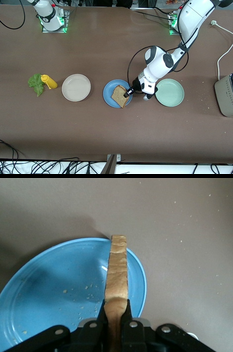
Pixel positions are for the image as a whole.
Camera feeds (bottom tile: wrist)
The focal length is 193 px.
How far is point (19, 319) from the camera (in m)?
0.219
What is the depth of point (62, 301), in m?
0.247
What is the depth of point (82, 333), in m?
0.108
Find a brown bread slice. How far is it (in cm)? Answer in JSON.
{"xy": [117, 265], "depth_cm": 16.8}
